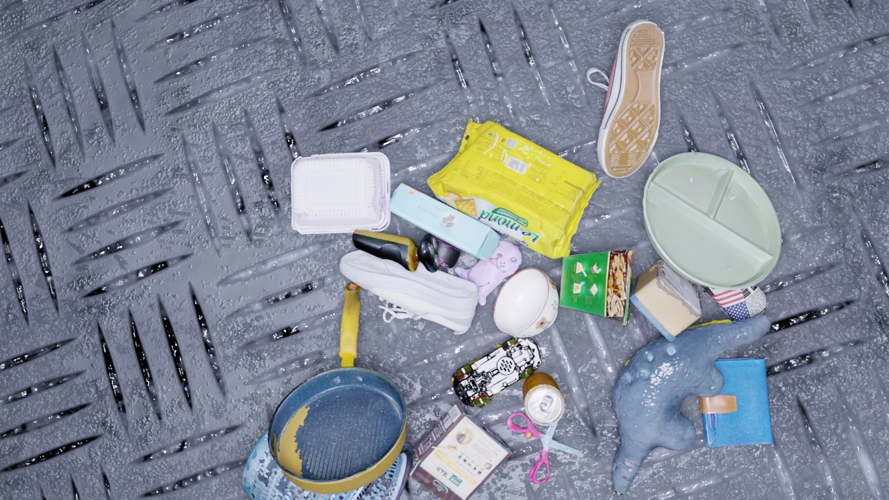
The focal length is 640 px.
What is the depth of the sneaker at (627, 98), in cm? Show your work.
Opposite edges: (643, 20), (623, 177)
Real size across the view ≈ 25.2 cm
Size in pixels = √((643 - 623)² + (177 - 20)²) = 158 px
Depth = focal length × real size / size in pixels = 640 × 25.2 / 158 = 102.1 cm
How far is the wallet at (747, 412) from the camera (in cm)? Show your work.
Opposite edges: (737, 358), (737, 445)
Real size across the view ≈ 13.5 cm
Size in pixels = 445 - 358 = 87 px
Depth = focal length × real size / size in pixels = 640 × 13.5 / 87 = 99.3 cm
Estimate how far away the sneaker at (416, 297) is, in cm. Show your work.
Opposite edges: (339, 270), (478, 301)
Real size across the view ≈ 23.2 cm
Size in pixels = √((478 - 339)² + (301 - 270)²) = 142 px
Depth = focal length × real size / size in pixels = 640 × 23.2 / 142 = 104.6 cm
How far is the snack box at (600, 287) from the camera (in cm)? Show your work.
Opposite edges: (622, 250), (622, 325)
Real size across the view ≈ 11.8 cm
Size in pixels = 325 - 250 = 75 px
Depth = focal length × real size / size in pixels = 640 × 11.8 / 75 = 100.7 cm
